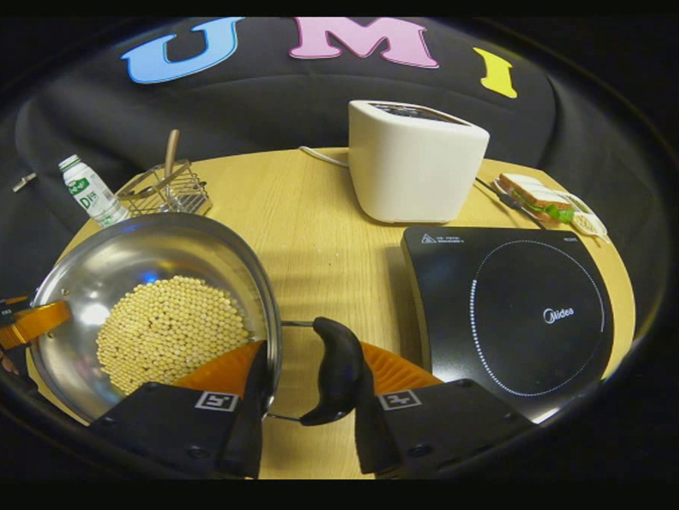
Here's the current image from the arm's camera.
Operator: Find the distance between the surface at (x=425, y=131) and the camera. Tell me briefly.
Robot: Somewhere near 0.16 metres.
Operator: Find the distance between the white appliance seen at (x=413, y=165) and the camera. Tell me briefly.
Robot: Somewhere near 0.20 metres.
Operator: Find the distance between the surface at (x=390, y=297) and the camera. Tell me briefly.
Robot: Somewhere near 0.21 metres.
Operator: Find the distance between the surface at (x=158, y=140) and the camera. Tell me briefly.
Robot: Somewhere near 0.39 metres.
